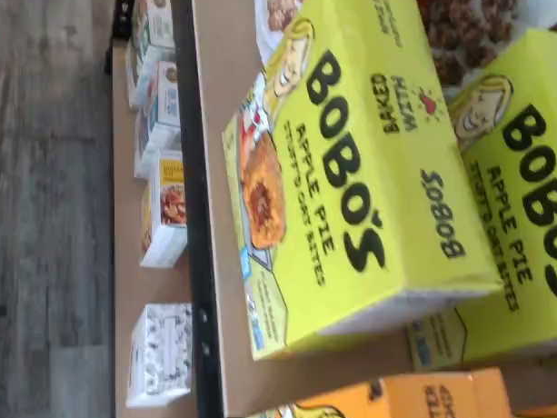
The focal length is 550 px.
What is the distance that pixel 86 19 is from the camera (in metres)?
1.281

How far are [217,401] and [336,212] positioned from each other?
0.503 ft

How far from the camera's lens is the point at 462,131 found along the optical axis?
0.321 meters

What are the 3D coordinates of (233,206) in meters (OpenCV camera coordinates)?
(-0.029, -0.001, 0.351)

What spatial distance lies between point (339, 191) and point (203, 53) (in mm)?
217

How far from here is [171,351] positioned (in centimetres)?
76.3

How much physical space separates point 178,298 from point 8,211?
1.168ft

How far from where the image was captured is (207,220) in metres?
0.371

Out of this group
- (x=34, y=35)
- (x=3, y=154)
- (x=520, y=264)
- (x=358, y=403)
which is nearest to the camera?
(x=358, y=403)

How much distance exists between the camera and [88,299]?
1.012m

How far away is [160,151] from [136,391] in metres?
0.360

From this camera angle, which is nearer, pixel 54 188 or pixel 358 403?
pixel 358 403

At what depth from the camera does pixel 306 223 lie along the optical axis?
25.8cm

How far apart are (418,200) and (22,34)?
1.230m

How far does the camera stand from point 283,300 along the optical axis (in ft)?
0.919

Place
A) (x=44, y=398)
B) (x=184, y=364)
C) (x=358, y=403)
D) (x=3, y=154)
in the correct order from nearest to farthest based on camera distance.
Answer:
1. (x=358, y=403)
2. (x=184, y=364)
3. (x=44, y=398)
4. (x=3, y=154)

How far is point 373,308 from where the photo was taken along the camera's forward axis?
21.8cm

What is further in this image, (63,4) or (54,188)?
(63,4)

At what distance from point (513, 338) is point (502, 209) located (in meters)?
0.067

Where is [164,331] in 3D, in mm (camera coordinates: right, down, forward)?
(-161, 172, 772)

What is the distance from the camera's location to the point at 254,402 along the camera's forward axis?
12.18 inches

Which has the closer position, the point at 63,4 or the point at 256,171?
the point at 256,171

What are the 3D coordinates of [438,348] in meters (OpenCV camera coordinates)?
(0.097, 0.085, 0.332)
